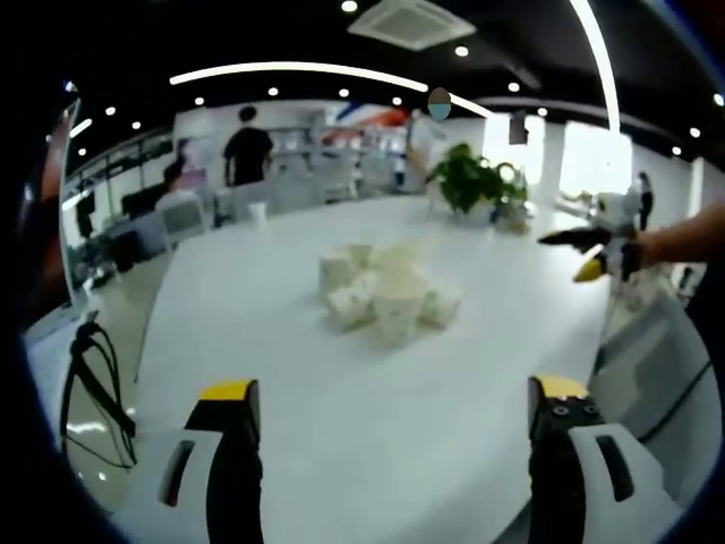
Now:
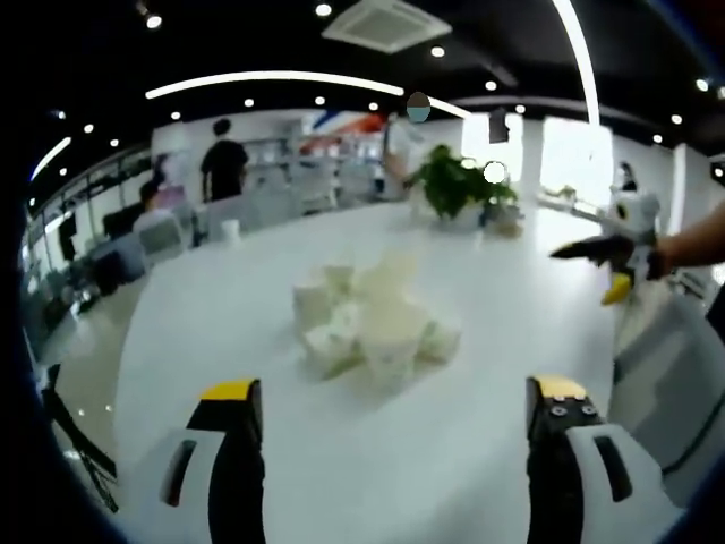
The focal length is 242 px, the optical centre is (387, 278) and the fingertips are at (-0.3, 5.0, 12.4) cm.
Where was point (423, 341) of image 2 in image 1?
[425, 307]
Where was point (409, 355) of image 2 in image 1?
[413, 313]
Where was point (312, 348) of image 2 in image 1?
[334, 307]
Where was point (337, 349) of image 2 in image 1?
[355, 309]
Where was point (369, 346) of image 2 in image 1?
[381, 304]
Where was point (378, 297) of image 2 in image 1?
[392, 268]
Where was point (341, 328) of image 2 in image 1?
[360, 291]
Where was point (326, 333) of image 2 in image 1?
[347, 295]
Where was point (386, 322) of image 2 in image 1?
[397, 285]
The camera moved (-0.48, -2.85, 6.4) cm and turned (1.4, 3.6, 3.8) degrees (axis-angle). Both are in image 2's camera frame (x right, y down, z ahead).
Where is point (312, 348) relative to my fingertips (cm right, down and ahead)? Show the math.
In image 1: (334, 307)
Lens distortion: too large to triangulate
Estimated depth ≈ 26.5 cm
Right of the camera ≈ -8.8 cm
Down from the camera ≈ 8.2 cm
Offset = (right, down, depth) − fingertips = (-8.8, 8.2, 26.5) − (-0.3, 5.0, 12.4) = (-8.5, 3.2, 14.1) cm
Between the fingers? no
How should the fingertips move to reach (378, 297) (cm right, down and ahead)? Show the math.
In image 1: (392, 268)
Lens distortion: small
With the camera's turn undone = (392, 268) rotated by (-1.4, -3.6, -3.8) degrees = (376, 274)
Shift in y = 274 − 297 = -23 px
Pixels from centre = 274 − 278 = -4 px
Depth = (focal length × move down − pixels from centre × move ahead) ÷ shift = (242 × (-2.85) − (-4) × 6.4) ÷ (-23) = (-689.7 − (-25.6)) ÷ (-23) = -664.1 ÷ (-23) = 28.9 cm
Right of the camera = (x − centre x) × depth ÷ focal length = (378 − 387) × 28.9 ÷ 242 = -1.1 cm
Down from the camera = (y − centre y) × depth ÷ focal length = (297 − 278) × 28.9 ÷ 242 = 2.3 cm
Offset = (right, down, depth) − fingertips = (-1.1, 2.3, 28.9) − (-0.3, 5.0, 12.4) = (-0.8, -2.7, 16.5) cm
Between the fingers? no
